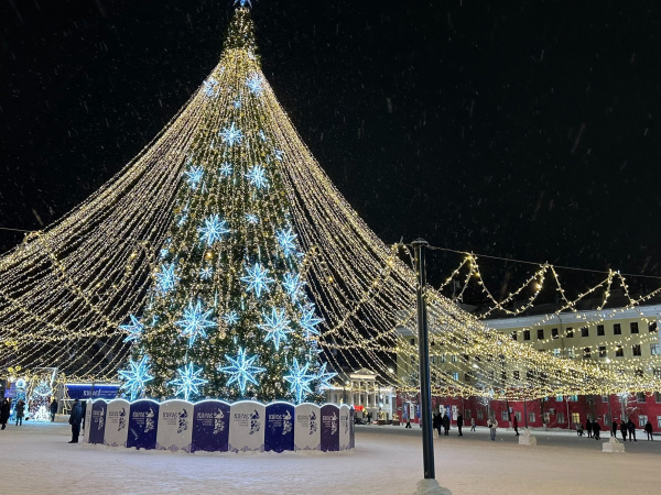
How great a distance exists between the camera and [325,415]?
1826 cm

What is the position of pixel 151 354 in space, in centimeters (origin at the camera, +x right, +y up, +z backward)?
(-533, -319, -1858)

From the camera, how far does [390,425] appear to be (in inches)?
2588

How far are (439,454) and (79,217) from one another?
518 inches

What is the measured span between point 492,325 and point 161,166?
169 feet

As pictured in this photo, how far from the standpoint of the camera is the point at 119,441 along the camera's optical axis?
18.3 metres

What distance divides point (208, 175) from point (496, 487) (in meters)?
12.4

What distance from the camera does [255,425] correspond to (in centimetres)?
1723

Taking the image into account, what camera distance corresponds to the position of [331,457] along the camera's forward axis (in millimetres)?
17397

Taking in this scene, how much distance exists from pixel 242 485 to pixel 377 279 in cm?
854

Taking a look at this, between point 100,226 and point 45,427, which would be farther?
point 45,427

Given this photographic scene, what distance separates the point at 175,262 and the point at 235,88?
6.03 metres

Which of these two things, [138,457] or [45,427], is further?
[45,427]

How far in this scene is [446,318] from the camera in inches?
788

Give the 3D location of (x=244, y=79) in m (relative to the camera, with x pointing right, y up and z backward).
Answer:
(-2.79, 5.41, -20.30)

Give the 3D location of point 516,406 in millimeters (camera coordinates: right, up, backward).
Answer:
(16735, -14414, -58743)

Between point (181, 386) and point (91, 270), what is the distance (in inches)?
172

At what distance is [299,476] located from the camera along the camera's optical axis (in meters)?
12.5

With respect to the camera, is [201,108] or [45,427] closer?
[201,108]

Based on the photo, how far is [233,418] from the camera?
1711 centimetres

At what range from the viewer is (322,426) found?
18.2 metres

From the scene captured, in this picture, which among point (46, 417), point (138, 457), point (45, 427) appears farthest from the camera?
point (46, 417)

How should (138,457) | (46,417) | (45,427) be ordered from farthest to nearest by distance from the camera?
1. (46,417)
2. (45,427)
3. (138,457)
